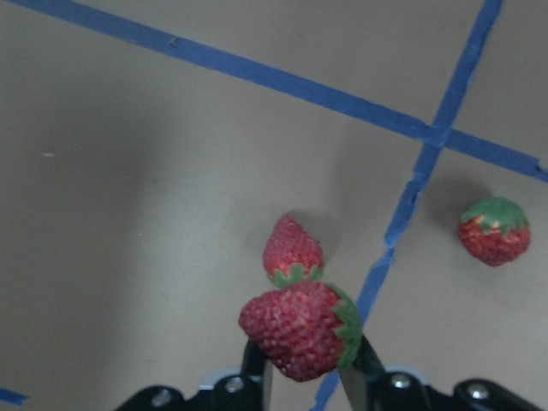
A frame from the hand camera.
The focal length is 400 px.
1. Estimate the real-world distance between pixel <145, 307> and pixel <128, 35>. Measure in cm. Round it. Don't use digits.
Fifteen centimetres.
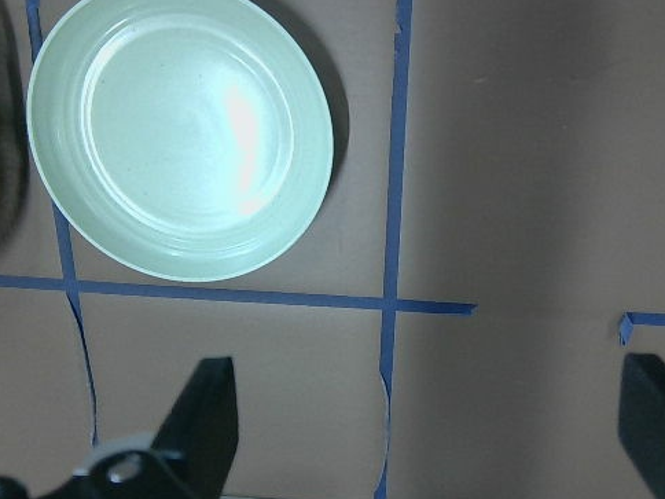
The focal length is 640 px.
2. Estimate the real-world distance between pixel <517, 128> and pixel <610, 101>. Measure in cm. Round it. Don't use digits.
Six centimetres.
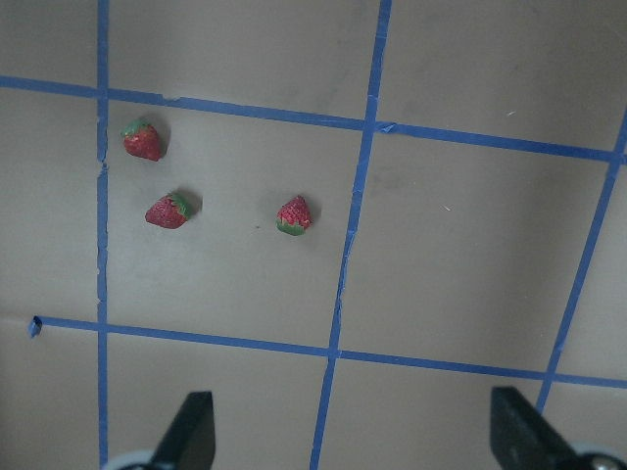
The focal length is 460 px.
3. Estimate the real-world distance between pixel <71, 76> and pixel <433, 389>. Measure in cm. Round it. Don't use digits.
Forty-seven centimetres.
